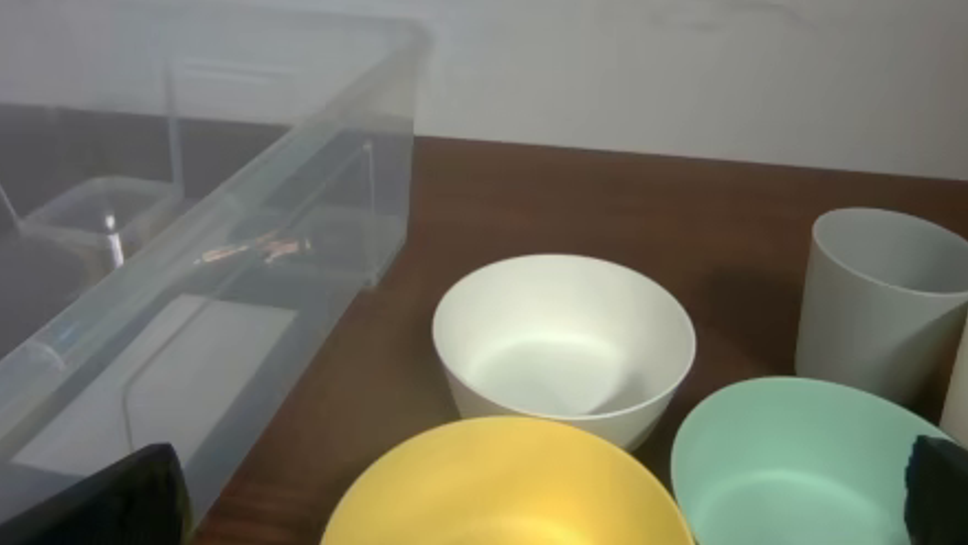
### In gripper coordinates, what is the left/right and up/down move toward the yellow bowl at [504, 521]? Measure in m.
left: 0.011, down: 0.152

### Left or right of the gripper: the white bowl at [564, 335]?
right

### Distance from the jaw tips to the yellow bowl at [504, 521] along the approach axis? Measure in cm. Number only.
13.3

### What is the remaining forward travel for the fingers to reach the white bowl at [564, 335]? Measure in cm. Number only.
24.9

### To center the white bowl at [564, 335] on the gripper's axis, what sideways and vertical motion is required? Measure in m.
right: 0.016, down: 0.142

